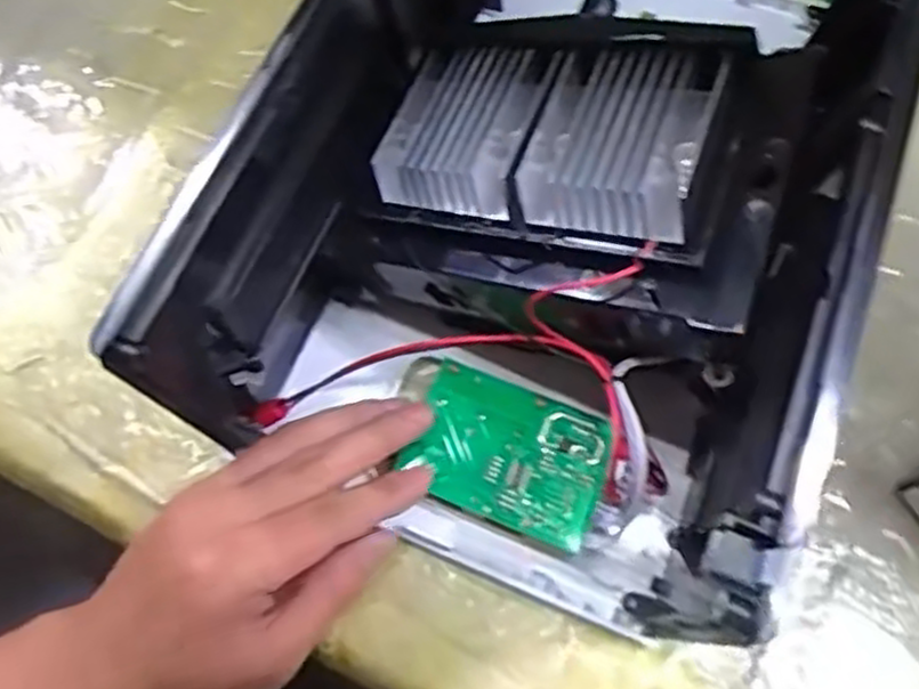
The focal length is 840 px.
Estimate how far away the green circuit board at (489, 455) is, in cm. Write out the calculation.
Edges: (398, 394), (607, 476)
Actual size ≈ 9.7 cm
Size in the image = √((607 − 398)² + (476 − 394)²) = 225 px
Distance = focal length × actual size / size in the image = 840 × 9.7 / 225 = 36.2 cm
